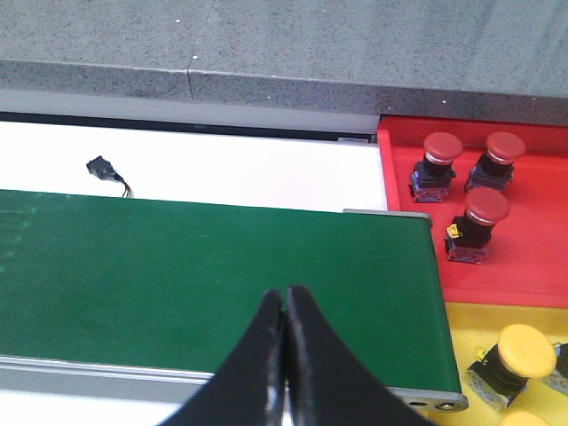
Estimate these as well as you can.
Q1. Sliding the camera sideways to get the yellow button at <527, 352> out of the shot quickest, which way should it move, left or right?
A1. left

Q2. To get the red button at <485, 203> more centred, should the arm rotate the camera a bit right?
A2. yes

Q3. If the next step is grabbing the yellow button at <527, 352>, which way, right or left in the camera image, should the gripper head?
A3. right

